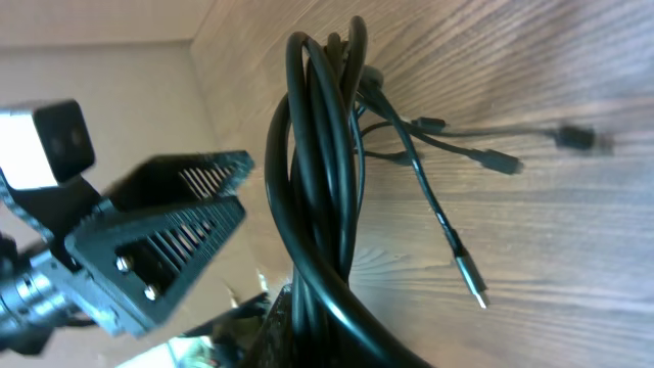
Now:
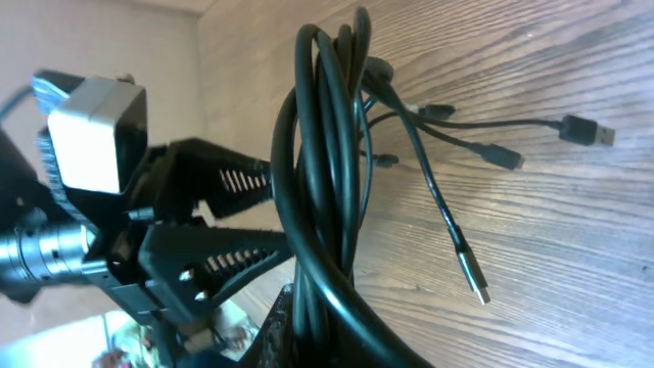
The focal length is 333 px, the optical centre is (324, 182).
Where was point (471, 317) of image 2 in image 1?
[511, 282]
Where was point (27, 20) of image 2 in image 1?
[39, 85]
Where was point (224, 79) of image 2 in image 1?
[226, 96]
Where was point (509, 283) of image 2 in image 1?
[543, 240]
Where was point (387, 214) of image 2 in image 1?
[406, 194]
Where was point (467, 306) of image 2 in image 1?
[504, 272]
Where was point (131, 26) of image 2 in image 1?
[130, 66]
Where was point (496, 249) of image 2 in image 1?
[522, 208]
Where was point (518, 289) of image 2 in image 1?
[554, 245]
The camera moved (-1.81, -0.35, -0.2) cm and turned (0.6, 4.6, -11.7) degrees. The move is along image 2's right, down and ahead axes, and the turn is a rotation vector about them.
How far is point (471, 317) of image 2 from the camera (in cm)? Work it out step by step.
In image 1: (511, 282)
Lens distortion: small
Without the rotation = (511, 282) rotated by (-0.6, -4.6, 11.7) degrees = (455, 314)
Shift in x = 455 − 471 = -16 px
Pixels from centre = 455 − 324 = 131 px
Depth = (focal length × move right − pixels from centre × move ahead) / shift = (333 × (-1.81) − 131 × (-0.2)) / (-16) = (-602.73 − (-26.2)) / (-16) = -576.53 / (-16) = 36.0 cm
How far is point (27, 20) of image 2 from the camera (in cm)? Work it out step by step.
In image 1: (39, 85)
Lens distortion: small
Without the rotation = (39, 85) rotated by (-0.6, -4.6, 11.7) degrees = (19, 19)
Shift in x = 19 − 27 = -8 px, too small to triangulate
Depth by eye ≈ 71.8 cm
